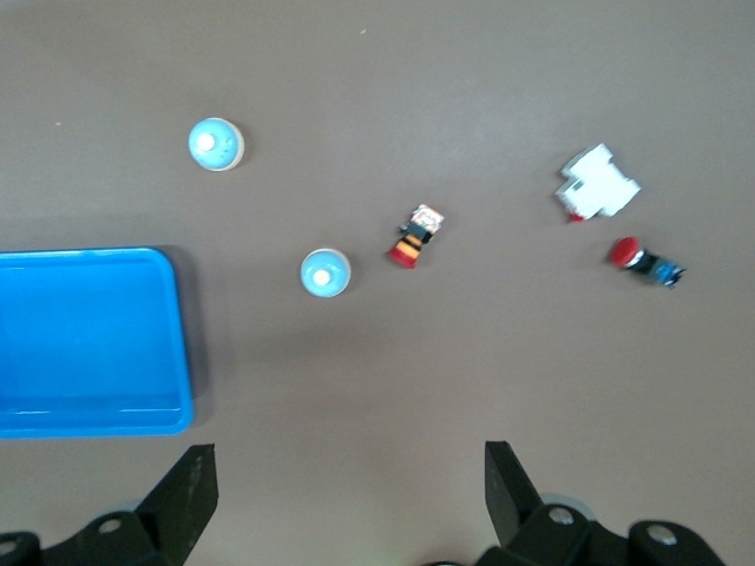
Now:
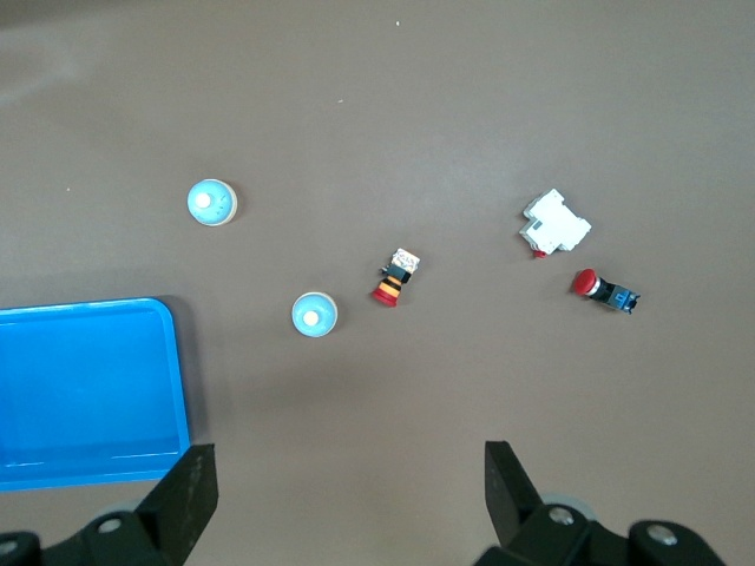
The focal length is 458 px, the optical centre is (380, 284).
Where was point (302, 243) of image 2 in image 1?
[314, 194]
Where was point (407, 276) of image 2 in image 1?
[428, 236]
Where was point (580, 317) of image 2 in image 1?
[616, 290]
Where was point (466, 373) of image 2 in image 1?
[485, 343]
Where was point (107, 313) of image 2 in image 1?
[104, 261]
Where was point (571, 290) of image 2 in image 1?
[608, 260]
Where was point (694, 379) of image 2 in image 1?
[733, 362]
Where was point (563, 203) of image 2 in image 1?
[610, 161]
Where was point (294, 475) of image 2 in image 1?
[298, 438]
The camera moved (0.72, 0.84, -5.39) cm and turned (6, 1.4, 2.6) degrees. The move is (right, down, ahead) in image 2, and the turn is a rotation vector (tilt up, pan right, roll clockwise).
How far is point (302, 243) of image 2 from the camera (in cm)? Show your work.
Match in image 1: (314, 194)
Lens distortion: small
With the camera's turn undone = (314, 194) rotated by (-6, -1.4, -2.6) degrees = (301, 246)
Shift in y = 246 − 243 = 3 px, too small to triangulate
Depth ≈ 64.7 cm
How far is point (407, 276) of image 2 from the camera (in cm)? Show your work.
Match in image 1: (428, 236)
Lens distortion: small
With the camera's turn undone = (428, 236) rotated by (-6, -1.4, -2.6) degrees = (415, 282)
Shift in x = 415 − 407 = 8 px, too small to triangulate
Depth ≈ 62.5 cm
